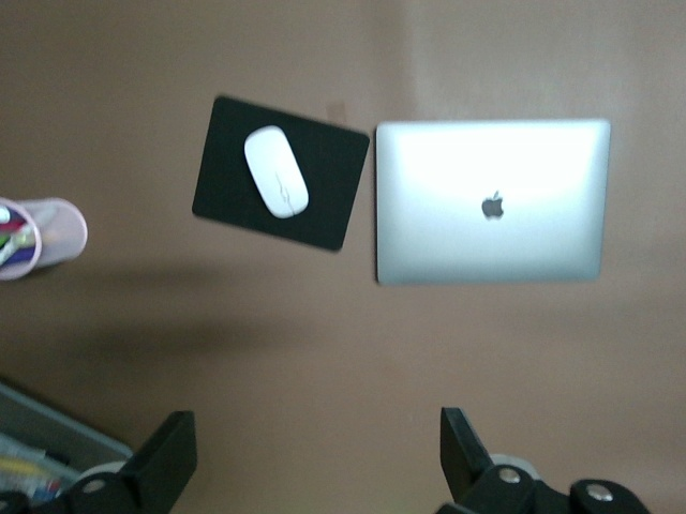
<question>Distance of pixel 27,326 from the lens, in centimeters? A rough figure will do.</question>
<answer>58cm.</answer>
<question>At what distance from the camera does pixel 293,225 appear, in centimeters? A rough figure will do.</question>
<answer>56cm.</answer>
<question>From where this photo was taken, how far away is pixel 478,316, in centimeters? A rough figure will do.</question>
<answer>58cm.</answer>
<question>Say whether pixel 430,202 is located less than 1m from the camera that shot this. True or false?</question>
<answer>True.</answer>
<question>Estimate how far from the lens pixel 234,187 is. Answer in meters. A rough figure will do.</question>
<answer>0.55m.</answer>
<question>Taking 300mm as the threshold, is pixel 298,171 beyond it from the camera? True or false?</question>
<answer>True.</answer>
